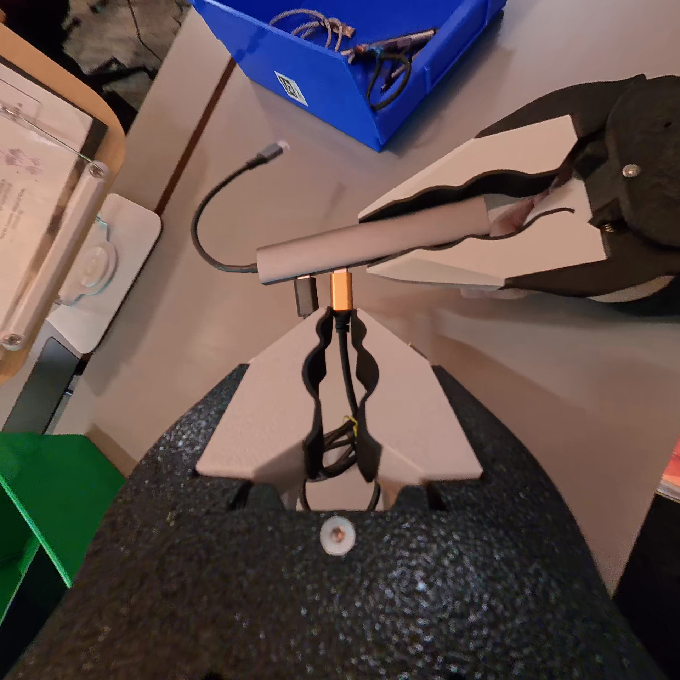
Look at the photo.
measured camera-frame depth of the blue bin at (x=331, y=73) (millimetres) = 238
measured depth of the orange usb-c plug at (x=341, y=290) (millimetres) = 151
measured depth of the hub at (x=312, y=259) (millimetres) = 151
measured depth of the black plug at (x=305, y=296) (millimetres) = 157
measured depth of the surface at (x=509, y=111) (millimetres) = 267
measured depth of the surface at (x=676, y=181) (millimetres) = 115
